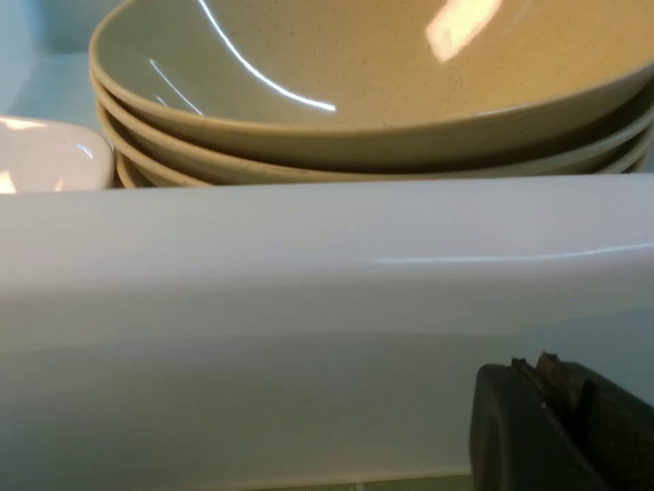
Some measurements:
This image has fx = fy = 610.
What distance is point column 375, row 316 from the camera at in cm?
Around 14.4 centimetres.
quick q: point column 38, row 464 under 25 centimetres from the cam? Write 1 for yes and 0 for no.
1
Quick one: depth of point column 82, row 245 in cm?
I'd estimate 12.9 centimetres.
